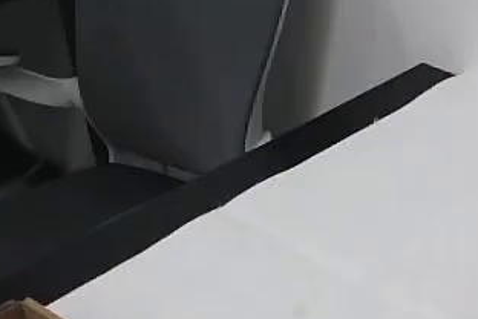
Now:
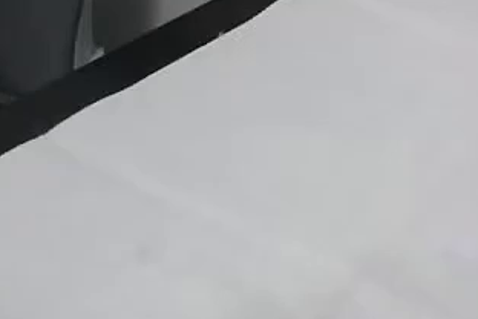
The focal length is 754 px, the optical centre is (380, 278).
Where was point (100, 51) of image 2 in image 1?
[268, 136]
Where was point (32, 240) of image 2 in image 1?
[208, 297]
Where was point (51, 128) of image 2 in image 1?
[226, 202]
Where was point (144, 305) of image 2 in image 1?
out of view
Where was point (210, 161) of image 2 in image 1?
[361, 232]
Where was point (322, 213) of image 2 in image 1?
[462, 282]
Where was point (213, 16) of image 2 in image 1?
[369, 104]
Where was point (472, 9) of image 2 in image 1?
out of view
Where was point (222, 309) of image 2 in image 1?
out of view
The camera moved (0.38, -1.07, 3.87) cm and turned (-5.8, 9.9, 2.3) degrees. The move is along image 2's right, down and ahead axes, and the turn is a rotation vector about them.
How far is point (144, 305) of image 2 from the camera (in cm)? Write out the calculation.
In image 1: out of view, so can't triangulate
Depth: about 51.3 cm
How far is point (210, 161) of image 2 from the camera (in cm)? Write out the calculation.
In image 1: (361, 232)
Lens distortion: small
With the camera's turn undone = (361, 232) rotated by (5.8, -9.9, -2.3) degrees = (224, 156)
Parallax in x = 224 - 210 = 14 px
Pixels from centre = 224 - 380 = -156 px
Depth = (focal length * move right - pixels from centre * move ahead) / parallax = (754 * 0.38 - (-156) * 3.87) / 14 = (286.52 - (-603.72)) / 14 = 890.24 / 14 = 63.6 cm
